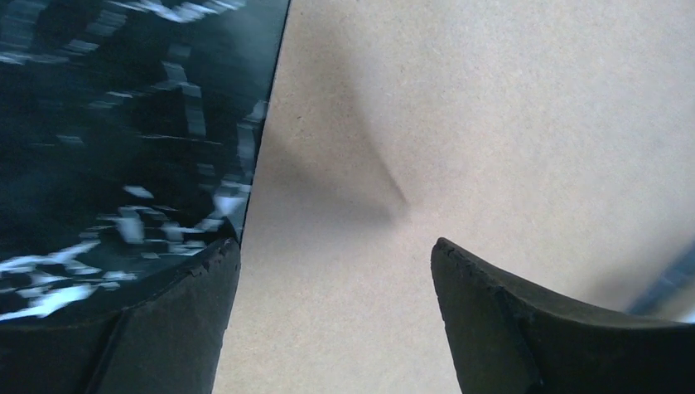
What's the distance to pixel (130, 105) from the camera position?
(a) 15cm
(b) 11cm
(b)
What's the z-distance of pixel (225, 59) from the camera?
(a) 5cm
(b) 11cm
(b)
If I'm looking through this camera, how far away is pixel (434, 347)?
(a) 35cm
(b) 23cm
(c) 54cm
(b)
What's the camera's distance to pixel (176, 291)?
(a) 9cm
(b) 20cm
(a)
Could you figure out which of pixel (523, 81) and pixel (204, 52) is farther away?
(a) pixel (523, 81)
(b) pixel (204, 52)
(a)
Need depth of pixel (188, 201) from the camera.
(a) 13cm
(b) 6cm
(a)
